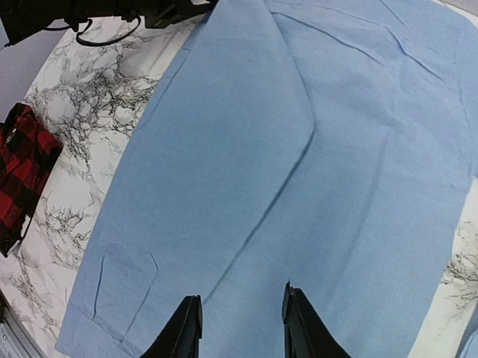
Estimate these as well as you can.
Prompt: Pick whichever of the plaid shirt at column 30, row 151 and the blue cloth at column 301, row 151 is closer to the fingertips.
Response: closer: the blue cloth

